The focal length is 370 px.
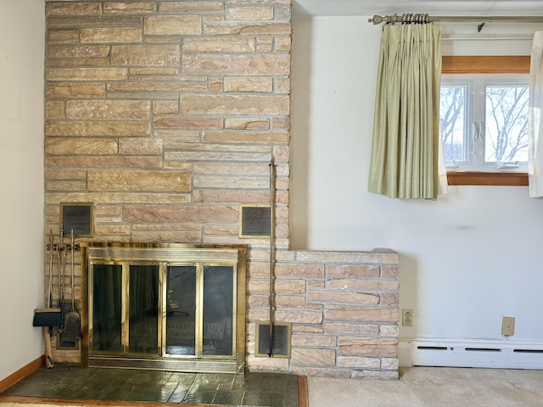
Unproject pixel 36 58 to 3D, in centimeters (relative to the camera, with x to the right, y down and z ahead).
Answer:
(-149, -92, 231)

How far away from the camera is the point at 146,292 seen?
2326 mm

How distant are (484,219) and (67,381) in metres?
2.86

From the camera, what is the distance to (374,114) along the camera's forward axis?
7.99ft

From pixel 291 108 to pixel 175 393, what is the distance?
6.29ft

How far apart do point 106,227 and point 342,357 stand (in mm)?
1726

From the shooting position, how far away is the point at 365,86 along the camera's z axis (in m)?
2.52

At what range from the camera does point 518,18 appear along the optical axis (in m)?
2.40

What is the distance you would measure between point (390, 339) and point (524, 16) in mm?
2274

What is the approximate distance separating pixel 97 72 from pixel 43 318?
1603 millimetres

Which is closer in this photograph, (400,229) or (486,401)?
(486,401)

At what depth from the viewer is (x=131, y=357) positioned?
2.33 metres

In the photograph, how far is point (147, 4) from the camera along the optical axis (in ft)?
7.68

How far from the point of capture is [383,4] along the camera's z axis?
2334mm

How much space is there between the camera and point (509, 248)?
250cm

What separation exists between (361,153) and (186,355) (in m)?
1.77

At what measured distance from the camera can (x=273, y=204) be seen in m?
2.33

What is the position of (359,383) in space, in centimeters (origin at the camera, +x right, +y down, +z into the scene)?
(53, 110, 222)

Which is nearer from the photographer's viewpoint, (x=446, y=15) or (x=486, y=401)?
(x=486, y=401)

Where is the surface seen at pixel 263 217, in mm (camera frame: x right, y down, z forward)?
(-51, 89, 2332)
